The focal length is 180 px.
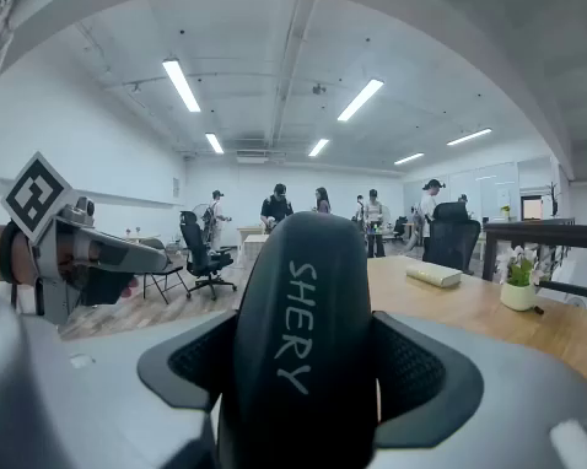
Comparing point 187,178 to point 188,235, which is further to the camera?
point 187,178

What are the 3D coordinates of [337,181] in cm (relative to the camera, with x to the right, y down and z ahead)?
(140.1, -172.5, 570.6)

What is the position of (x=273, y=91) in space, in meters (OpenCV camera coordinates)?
(-0.407, -2.590, 2.820)

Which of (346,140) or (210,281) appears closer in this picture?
(210,281)

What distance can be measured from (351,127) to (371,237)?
3.052 meters

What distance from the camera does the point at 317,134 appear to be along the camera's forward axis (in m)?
4.819

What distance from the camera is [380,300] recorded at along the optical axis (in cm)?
59.4

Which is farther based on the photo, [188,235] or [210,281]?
[210,281]

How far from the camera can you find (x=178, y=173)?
188.17 inches

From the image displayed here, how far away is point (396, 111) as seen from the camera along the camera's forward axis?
3.443m

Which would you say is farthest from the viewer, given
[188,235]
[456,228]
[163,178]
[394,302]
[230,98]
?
[163,178]

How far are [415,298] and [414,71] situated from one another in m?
3.852

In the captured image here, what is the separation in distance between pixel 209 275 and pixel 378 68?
429.3 cm

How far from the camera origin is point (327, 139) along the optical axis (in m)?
3.875

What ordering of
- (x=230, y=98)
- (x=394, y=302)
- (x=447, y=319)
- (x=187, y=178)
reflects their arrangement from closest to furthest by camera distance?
1. (x=447, y=319)
2. (x=394, y=302)
3. (x=230, y=98)
4. (x=187, y=178)

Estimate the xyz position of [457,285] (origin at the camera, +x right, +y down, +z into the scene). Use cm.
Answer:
(68.0, 22.7, 60.3)

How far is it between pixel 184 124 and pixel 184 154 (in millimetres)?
1448

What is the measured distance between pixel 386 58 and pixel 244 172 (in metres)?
4.568

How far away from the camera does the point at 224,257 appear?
2.481 m

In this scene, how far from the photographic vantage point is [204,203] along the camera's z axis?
5.292 meters

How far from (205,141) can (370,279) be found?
5.487 m

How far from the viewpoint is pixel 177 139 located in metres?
3.983

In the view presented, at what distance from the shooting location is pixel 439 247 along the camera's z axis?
1450 millimetres
